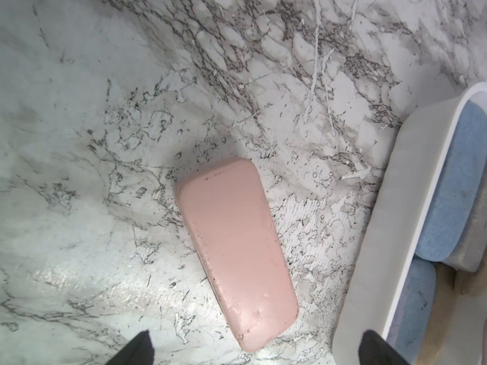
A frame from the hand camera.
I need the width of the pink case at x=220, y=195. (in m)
0.067m
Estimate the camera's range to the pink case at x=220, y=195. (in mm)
178mm
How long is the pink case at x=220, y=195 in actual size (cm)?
16.0cm
